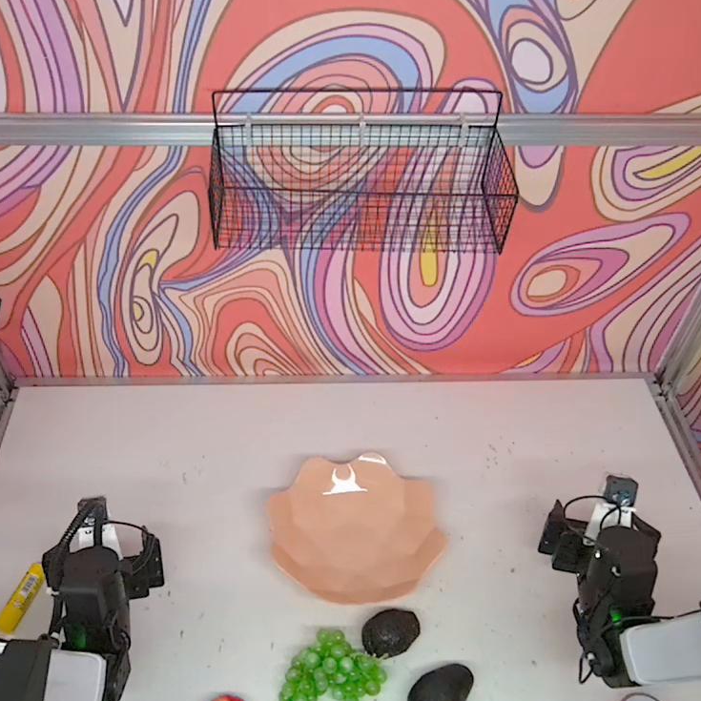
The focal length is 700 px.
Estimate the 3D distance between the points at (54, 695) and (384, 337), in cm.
83.5
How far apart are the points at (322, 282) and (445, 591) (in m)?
0.524
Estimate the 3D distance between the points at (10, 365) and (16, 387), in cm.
4.0
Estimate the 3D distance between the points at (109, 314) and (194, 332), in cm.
14.3
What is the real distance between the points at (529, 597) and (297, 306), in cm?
58.5
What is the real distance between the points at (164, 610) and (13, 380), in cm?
56.6
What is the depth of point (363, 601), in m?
0.909
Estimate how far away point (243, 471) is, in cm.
110.2
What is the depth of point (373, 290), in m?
1.149
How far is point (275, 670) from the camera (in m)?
0.901
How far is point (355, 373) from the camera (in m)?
1.275
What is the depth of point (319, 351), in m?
1.246
